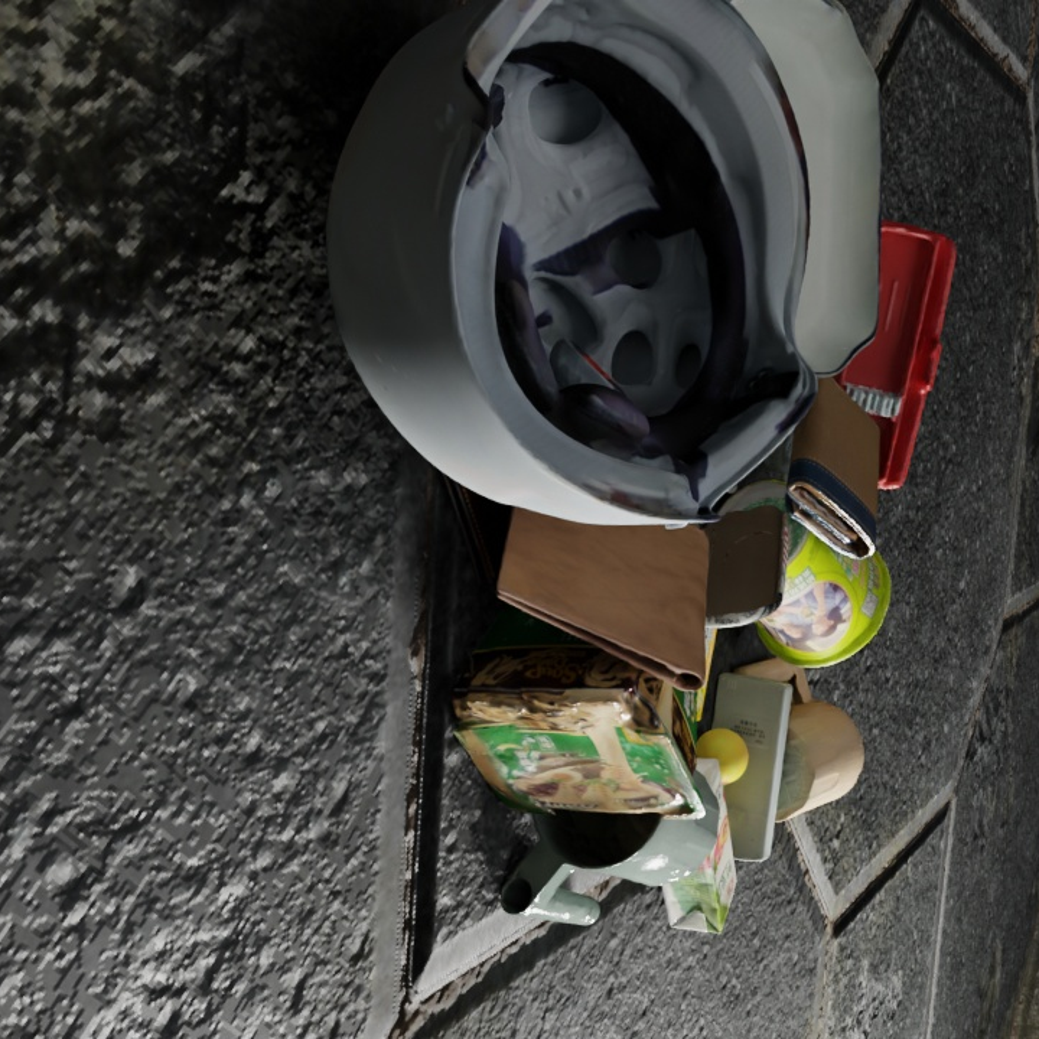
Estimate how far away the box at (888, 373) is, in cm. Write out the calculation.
Endpoints: (947, 237), (878, 487)
True size ~ 19.5 cm
Size in pixels = sqrt((947 - 878)**2 + (487 - 237)**2) = 259 px
Focal length ~ 1320 px
Depth = focal length * true size / size in pixels = 1320 * 19.5 / 259 = 99.4 cm
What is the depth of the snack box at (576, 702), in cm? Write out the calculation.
Endpoints: (453, 694), (702, 808)
True size ~ 14.7 cm
Size in pixels = sqrt((702 - 453)**2 + (808 - 694)**2) = 274 px
Depth = focal length * true size / size in pixels = 1320 * 14.7 / 274 = 70.8 cm
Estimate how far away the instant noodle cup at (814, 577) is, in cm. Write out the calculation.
Endpoints: (780, 488), (781, 659)
True size ~ 12.5 cm
Size in pixels = sqrt((781 - 780)**2 + (659 - 488)**2) = 171 px
Depth = focal length * true size / size in pixels = 1320 * 12.5 / 171 = 96.5 cm
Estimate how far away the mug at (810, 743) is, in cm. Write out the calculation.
Endpoints: (770, 658), (813, 810)
True size ~ 12.4 cm
Size in pixels = sqrt((813 - 770)**2 + (810 - 658)**2) = 158 px
Depth = focal length * true size / size in pixels = 1320 * 12.4 / 158 = 103.6 cm
